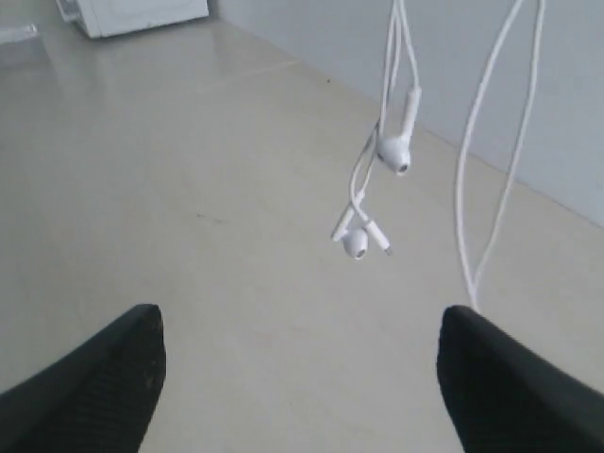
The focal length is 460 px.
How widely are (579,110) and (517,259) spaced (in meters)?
0.168

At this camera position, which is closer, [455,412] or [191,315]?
[455,412]

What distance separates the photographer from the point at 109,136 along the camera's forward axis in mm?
729

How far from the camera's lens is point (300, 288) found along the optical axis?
0.462m

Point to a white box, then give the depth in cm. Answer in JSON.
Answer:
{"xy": [142, 14], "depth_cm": 112.2}

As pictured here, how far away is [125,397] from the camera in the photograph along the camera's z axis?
0.096m

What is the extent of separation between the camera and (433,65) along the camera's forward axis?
64.2 centimetres

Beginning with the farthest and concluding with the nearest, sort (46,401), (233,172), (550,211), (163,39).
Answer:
(163,39)
(233,172)
(550,211)
(46,401)

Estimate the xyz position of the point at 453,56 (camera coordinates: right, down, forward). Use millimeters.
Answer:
(198, -198, 608)

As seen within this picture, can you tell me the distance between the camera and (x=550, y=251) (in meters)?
0.490

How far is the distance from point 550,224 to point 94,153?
61.2 cm

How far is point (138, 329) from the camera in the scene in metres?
0.101

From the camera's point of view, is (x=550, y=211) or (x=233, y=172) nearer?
(x=550, y=211)

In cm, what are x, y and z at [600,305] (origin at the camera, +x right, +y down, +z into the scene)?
(27.7, 8.9, 43.3)

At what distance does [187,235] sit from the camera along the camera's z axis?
532 millimetres

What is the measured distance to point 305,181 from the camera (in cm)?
60.7

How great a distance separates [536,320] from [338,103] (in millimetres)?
479

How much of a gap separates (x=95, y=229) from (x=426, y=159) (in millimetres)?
430
